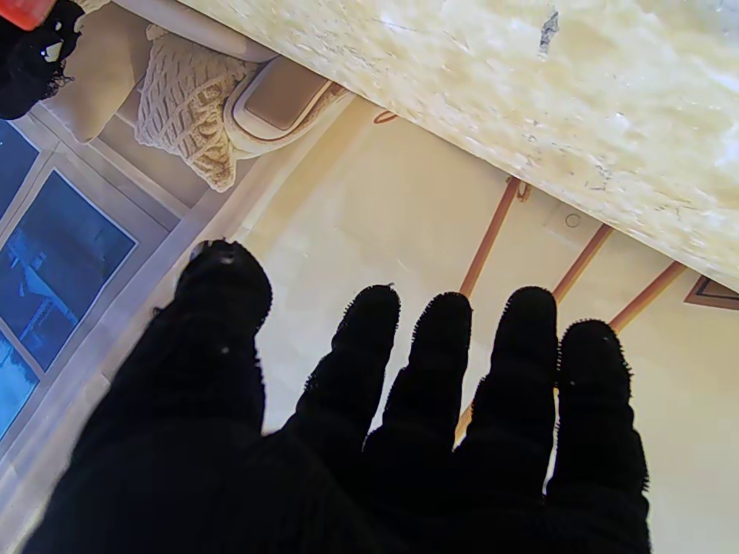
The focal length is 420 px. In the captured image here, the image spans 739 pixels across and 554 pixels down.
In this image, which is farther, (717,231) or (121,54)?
(121,54)

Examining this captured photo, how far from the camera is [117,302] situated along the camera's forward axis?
1.731 feet

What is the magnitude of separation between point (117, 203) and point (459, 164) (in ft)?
1.441

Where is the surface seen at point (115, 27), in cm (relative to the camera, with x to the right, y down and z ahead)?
(-38.4, -37.8, 63.7)

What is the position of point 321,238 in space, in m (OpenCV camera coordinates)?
(-0.057, -0.046, 0.502)

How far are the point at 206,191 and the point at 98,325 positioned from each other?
0.706 ft

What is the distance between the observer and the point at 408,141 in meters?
0.499

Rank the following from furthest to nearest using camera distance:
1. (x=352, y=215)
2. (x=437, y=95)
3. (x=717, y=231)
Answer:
(x=352, y=215)
(x=437, y=95)
(x=717, y=231)

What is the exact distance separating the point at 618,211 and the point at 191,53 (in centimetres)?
59.1

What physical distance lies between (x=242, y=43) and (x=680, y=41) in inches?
22.32

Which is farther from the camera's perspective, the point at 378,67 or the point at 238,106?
the point at 238,106

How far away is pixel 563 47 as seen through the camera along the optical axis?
0.682 feet

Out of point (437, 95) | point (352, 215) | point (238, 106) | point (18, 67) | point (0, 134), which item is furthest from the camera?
point (0, 134)

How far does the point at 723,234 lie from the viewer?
0.889 ft

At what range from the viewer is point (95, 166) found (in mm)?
571

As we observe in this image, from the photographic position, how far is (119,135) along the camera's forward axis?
582 millimetres

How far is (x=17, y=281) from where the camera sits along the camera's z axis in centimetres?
56.3

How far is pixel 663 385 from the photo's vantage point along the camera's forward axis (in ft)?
1.246

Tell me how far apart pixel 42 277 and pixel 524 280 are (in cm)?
60.7

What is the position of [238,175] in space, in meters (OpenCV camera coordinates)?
(-0.168, -0.131, 0.543)

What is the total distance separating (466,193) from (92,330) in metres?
0.486

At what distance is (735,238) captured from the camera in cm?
26.9
